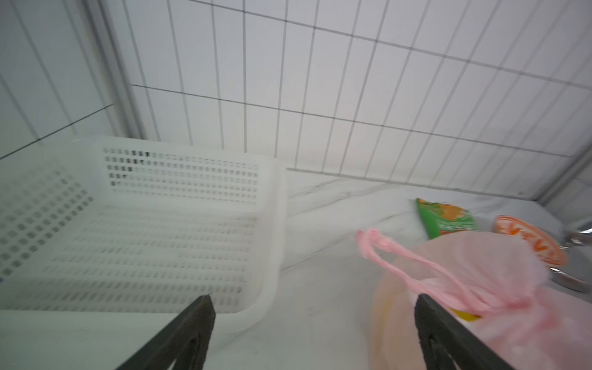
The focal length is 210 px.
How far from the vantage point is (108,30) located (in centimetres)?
40.1

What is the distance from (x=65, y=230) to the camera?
0.975ft

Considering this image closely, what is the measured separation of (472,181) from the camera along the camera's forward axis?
0.621 meters

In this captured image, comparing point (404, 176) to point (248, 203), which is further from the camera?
point (404, 176)

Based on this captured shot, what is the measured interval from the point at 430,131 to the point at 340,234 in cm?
36.6

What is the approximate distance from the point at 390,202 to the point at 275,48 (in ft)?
1.340

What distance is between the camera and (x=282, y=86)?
476 millimetres

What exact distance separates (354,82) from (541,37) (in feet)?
1.222

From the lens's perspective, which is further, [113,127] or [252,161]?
[113,127]

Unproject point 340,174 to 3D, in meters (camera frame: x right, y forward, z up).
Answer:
(0.090, 0.539, 0.027)

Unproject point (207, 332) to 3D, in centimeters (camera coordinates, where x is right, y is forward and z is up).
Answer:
(-4.2, 8.8, -5.8)

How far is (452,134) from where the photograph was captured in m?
0.543

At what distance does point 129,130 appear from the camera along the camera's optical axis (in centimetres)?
49.3

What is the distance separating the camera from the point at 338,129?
0.533 metres

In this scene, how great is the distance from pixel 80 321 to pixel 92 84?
433 millimetres

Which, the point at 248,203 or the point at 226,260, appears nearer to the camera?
the point at 226,260

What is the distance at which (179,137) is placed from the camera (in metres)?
0.543

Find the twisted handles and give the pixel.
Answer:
[369, 239]
